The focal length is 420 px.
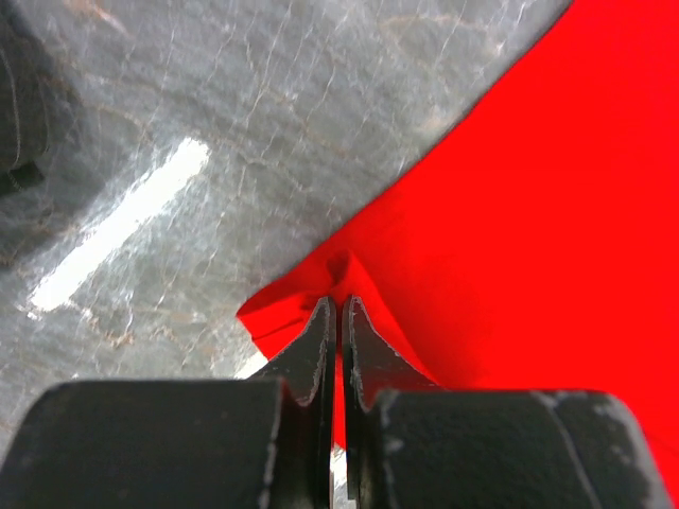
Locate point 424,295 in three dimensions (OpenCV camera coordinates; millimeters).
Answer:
(43, 21, 224)

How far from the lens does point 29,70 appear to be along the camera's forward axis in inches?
5.71

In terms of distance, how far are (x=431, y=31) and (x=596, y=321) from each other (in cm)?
19.5

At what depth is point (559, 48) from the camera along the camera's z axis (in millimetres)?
210

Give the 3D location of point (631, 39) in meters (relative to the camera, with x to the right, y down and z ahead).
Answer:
(0.151, -0.114, 0.217)

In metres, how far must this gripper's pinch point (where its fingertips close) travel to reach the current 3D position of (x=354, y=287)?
0.053

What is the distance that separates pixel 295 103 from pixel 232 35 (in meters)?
0.038

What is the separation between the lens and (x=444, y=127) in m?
0.206

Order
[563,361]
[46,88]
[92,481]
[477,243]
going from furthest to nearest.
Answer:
[563,361]
[477,243]
[46,88]
[92,481]

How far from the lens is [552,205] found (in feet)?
0.750

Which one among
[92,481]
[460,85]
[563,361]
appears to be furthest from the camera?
[563,361]

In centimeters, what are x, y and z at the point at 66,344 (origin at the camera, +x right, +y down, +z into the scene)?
(-12.7, 4.0, 18.8)

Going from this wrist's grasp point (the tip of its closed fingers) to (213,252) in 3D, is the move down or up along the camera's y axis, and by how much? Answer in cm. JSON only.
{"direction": "up", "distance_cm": 2.0}

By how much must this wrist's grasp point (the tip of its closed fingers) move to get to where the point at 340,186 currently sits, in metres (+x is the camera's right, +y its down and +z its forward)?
(-0.001, -0.052, 0.051)

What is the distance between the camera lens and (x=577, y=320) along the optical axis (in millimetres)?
251

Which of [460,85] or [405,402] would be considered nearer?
[405,402]

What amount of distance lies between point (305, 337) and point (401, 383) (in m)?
0.034

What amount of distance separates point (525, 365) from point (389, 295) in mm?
101

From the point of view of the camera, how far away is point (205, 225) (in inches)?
7.50

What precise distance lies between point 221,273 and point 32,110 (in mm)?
94

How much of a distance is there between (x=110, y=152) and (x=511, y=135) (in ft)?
0.626

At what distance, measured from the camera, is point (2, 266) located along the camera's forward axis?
175 mm

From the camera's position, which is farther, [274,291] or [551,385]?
[551,385]

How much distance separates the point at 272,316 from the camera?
0.199 m

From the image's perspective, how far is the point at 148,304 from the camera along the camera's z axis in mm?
192

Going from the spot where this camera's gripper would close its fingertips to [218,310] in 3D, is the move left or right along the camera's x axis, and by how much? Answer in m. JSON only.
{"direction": "left", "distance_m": 0.060}
